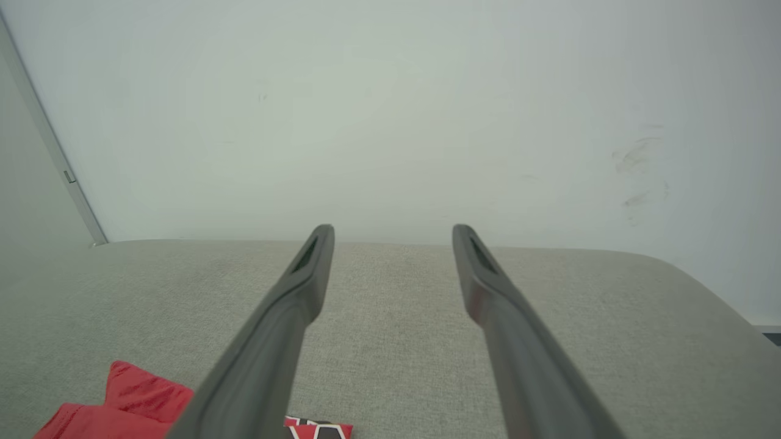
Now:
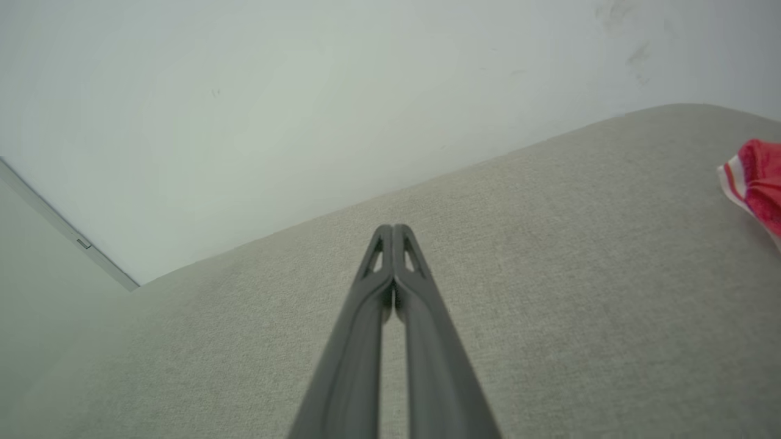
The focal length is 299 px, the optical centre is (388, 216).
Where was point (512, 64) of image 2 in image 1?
[529, 171]
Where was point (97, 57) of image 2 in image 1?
[166, 22]
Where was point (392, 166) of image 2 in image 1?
[395, 216]
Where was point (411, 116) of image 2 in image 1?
[429, 180]
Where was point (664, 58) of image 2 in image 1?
[655, 211]
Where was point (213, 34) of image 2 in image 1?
[282, 47]
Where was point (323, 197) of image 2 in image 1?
[322, 221]
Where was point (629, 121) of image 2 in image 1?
[612, 261]
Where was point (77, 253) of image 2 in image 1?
[59, 184]
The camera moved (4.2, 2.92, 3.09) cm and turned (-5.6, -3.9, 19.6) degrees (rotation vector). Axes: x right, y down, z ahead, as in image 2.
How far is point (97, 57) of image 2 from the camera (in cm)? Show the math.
Match in image 1: (166, 22)
Lens distortion: too large to triangulate
Depth: about 57.1 cm
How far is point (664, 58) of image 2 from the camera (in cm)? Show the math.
Match in image 1: (655, 211)
Lens distortion: too large to triangulate
Depth: about 49.7 cm
